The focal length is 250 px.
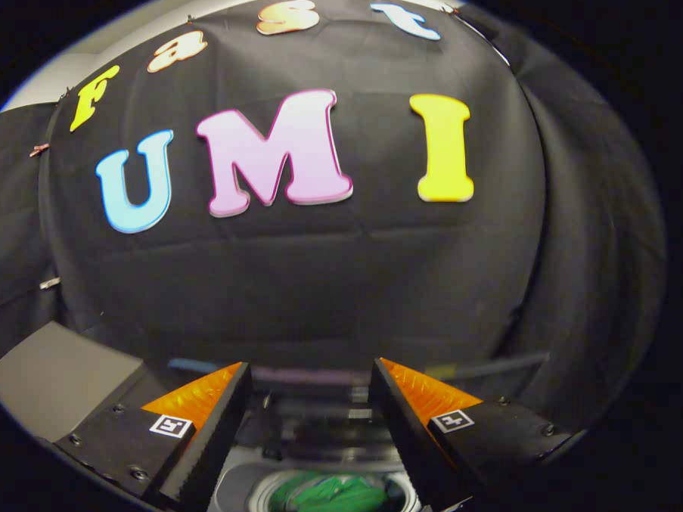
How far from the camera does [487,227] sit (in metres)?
0.597

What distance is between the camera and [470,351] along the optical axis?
28.96 inches

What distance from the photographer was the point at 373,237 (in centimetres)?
58.9

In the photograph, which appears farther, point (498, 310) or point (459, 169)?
point (498, 310)

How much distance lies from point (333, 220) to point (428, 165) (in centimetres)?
28.5

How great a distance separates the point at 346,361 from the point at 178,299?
1.869 feet

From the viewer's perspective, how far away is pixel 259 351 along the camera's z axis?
68.9 cm

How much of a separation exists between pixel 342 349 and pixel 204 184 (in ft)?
2.151

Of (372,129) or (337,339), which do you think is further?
(337,339)

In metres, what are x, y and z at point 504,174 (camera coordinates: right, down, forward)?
(0.470, -0.267, 0.554)

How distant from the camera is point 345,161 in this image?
53.2cm

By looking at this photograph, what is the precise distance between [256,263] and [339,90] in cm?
55.0

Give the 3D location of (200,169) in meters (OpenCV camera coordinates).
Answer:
(-0.343, -0.255, 0.513)

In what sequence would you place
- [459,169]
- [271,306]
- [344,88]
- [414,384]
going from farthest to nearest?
[271,306] > [459,169] > [344,88] > [414,384]

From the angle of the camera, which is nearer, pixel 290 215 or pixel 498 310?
pixel 290 215

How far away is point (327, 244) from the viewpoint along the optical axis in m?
0.590

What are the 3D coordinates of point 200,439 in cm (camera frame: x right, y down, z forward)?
(-4.6, 7.3, 5.1)

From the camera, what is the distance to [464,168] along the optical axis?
54.7 centimetres

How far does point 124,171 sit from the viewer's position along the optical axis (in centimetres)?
47.6

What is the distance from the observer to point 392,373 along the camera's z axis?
4.88 inches

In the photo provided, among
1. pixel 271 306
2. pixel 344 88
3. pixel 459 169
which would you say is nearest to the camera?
pixel 344 88

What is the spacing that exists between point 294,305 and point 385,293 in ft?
0.797

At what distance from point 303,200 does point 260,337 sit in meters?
0.467
